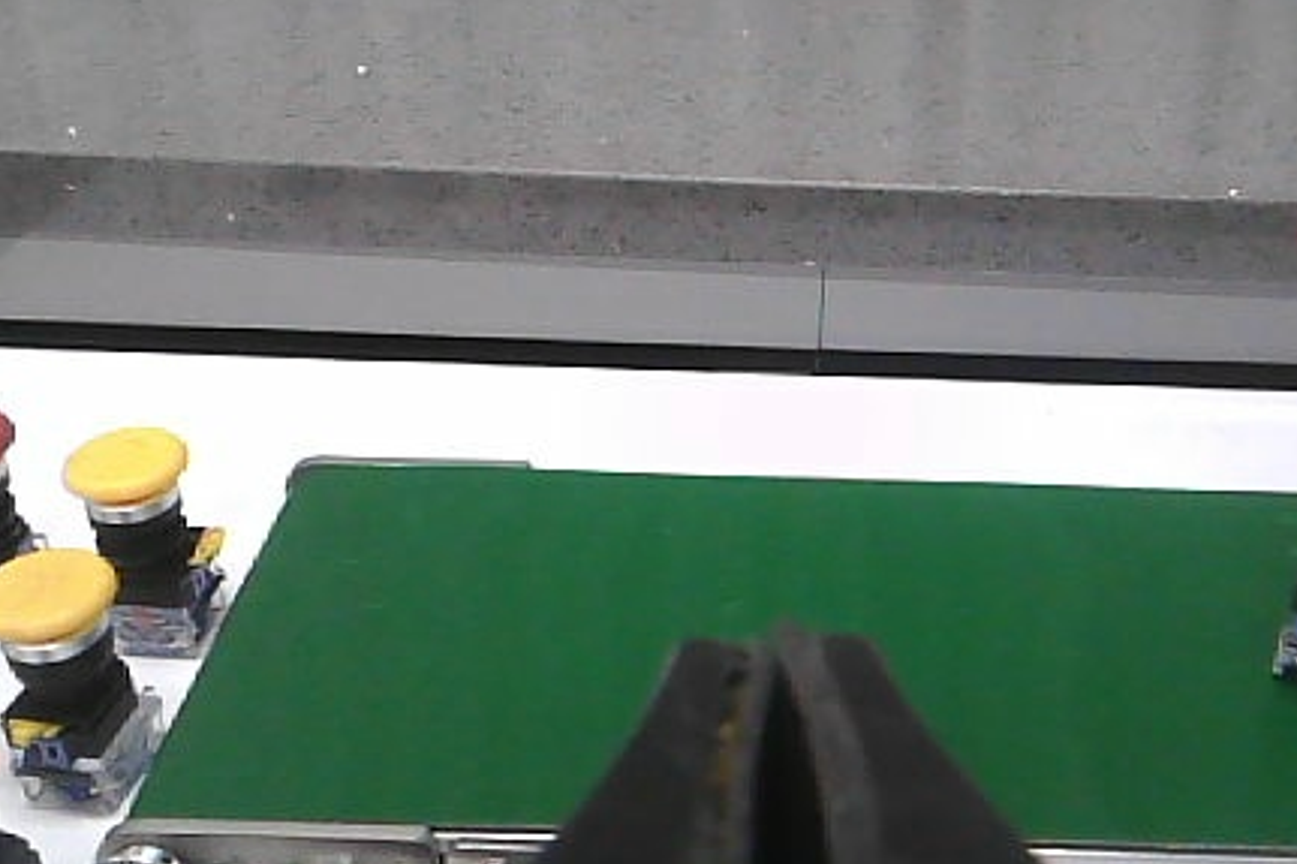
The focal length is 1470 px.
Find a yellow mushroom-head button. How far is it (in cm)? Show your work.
Pixel: (127, 465)
Endpoints: (67, 466), (185, 466)
Apparent size = 185 - 67 = 118 px
True size ≈ 3.6 cm
Depth = focal length * true size / apparent size = 1470 * 3.6 / 118 = 44.8 cm
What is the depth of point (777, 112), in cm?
68.4
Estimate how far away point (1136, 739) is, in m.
0.390
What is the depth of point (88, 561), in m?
0.434
